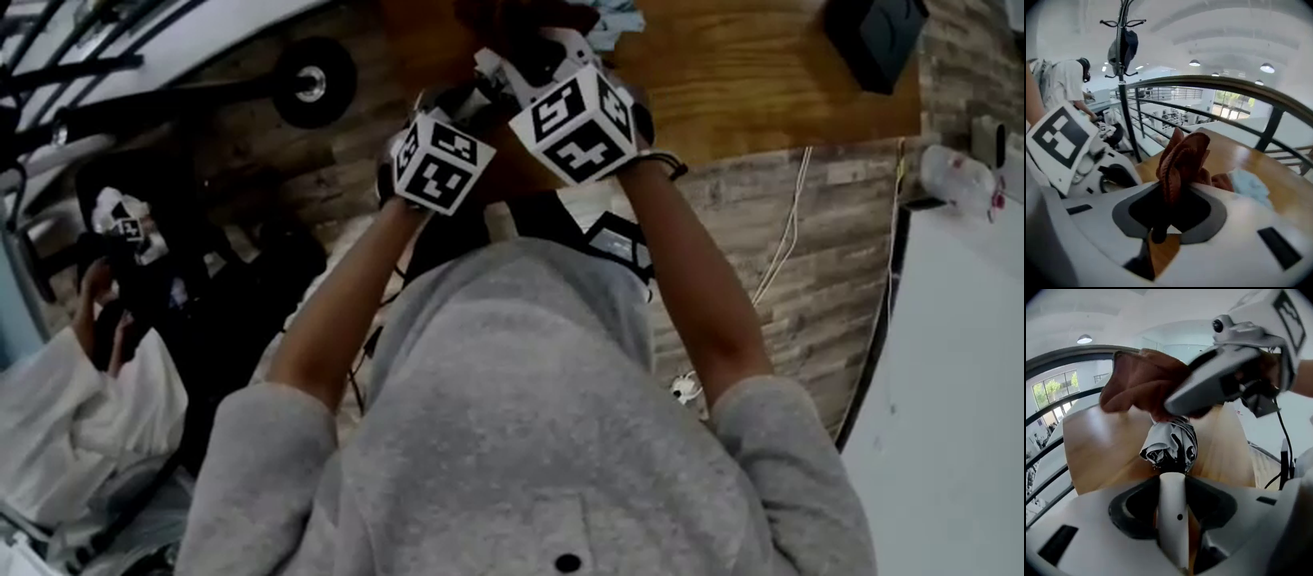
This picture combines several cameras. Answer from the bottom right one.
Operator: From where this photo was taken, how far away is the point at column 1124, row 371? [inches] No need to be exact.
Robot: I'd say 4 inches.
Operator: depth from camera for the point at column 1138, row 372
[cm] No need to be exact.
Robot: 9 centimeters.
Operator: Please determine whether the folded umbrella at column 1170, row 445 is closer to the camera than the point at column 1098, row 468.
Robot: Yes
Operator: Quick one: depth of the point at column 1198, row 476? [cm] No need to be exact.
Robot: 13 centimeters, roughly.
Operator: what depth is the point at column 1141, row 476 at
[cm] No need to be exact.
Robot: Looks like 11 centimeters.
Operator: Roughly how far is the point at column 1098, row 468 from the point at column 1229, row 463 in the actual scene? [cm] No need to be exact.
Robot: Straight line: 25 centimeters.
